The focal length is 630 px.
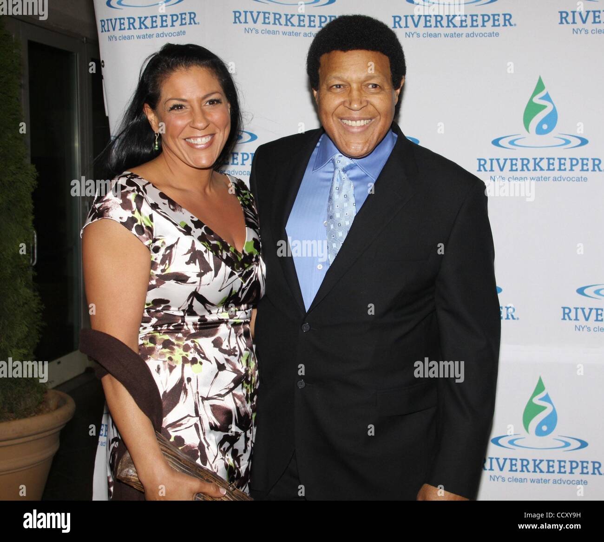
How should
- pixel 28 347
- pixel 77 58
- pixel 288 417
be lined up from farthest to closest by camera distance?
pixel 77 58, pixel 28 347, pixel 288 417

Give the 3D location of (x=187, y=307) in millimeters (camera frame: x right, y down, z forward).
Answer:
(-335, 106, 1833)

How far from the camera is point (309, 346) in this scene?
74.5 inches

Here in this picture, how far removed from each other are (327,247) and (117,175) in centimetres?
68

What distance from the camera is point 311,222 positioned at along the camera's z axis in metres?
1.96

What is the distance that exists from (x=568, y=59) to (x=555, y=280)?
3.28 ft

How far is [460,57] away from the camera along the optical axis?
114 inches

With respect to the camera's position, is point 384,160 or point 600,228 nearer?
point 384,160

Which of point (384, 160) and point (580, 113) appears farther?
point (580, 113)

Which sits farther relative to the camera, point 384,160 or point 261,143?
point 261,143

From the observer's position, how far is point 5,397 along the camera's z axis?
10.9 ft

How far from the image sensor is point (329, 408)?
1.92 metres

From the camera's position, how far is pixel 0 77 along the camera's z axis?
3217mm

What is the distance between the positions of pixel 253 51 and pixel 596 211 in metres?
1.75

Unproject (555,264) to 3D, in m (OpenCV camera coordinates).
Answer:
(1.18, -0.03, 2.92)

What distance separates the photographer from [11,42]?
3.28m

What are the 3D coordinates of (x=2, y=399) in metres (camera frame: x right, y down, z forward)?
(-1.58, 0.68, 3.31)

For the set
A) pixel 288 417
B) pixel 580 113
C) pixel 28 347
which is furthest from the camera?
pixel 28 347

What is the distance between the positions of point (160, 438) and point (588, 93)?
7.81ft

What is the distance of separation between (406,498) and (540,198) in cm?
161

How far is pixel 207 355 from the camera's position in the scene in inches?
73.0

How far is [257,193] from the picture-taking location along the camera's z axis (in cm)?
223

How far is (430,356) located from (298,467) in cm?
53
